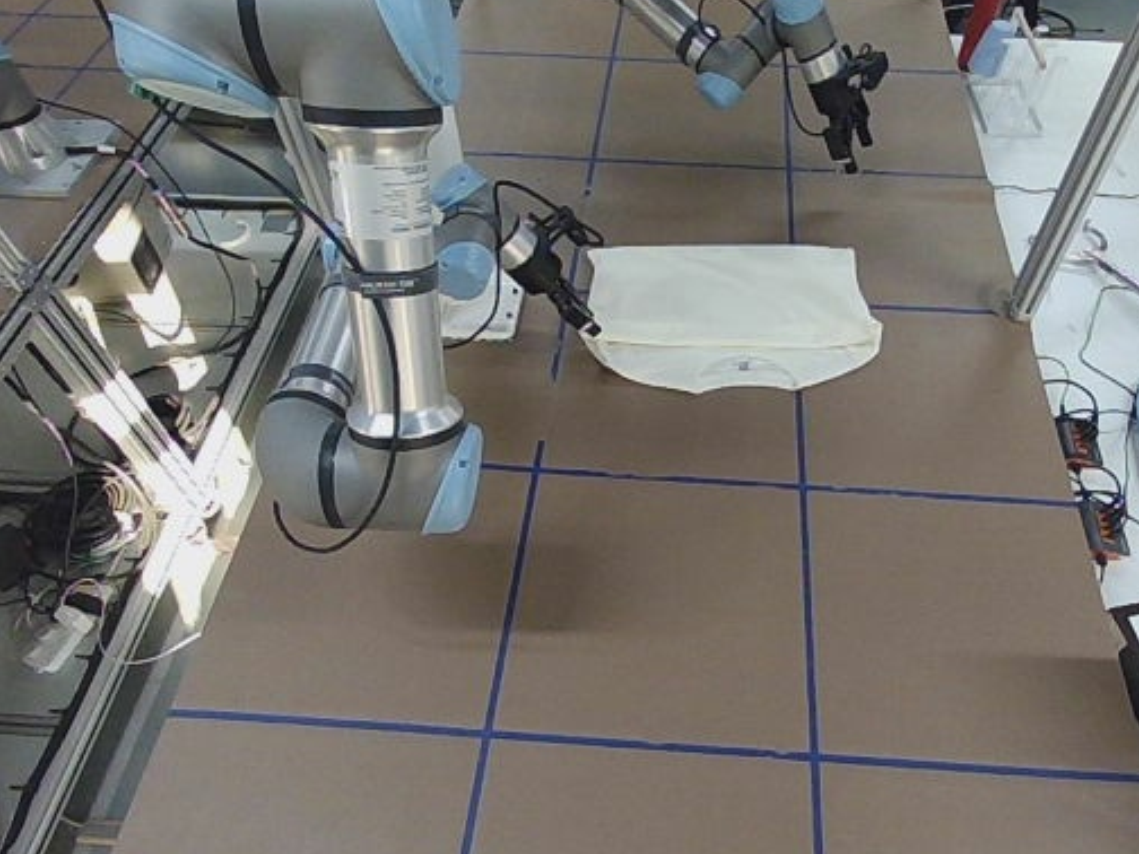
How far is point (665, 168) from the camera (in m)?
1.693
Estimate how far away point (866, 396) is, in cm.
134.0
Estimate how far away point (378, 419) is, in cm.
81.3
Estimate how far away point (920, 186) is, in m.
1.656
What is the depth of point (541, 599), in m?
1.127
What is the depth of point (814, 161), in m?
1.710
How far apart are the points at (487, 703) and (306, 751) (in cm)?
21.9
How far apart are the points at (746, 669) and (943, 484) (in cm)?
43.2
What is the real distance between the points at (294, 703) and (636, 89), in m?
1.489
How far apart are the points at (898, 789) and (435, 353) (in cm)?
71.8
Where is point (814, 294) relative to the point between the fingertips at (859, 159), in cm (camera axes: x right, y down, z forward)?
-10.7, 28.1, -11.2
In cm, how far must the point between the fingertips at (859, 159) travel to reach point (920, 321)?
35.9
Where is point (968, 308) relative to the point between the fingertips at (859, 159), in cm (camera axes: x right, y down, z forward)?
16.3, 30.4, -10.6
